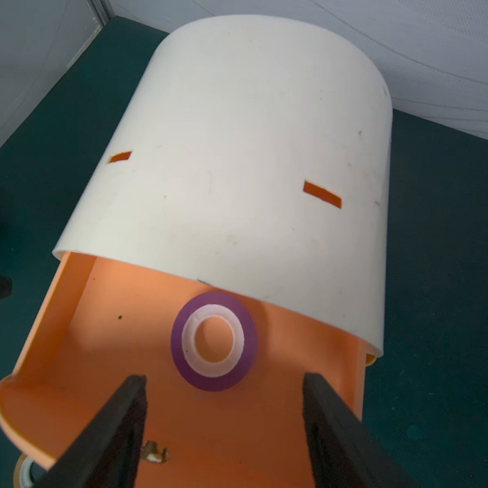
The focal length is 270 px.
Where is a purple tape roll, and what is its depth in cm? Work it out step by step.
Location: (213, 303)
Edges: (171, 341), (257, 341)
Span in the image = 257 - 171 = 86 px
True span ≈ 5.4 cm
Distance from the camera = focal length · true span / span in the image = 270 · 5.4 / 86 = 17.0 cm
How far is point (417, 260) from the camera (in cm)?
35.4
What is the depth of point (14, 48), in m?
0.493
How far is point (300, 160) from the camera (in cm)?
14.0
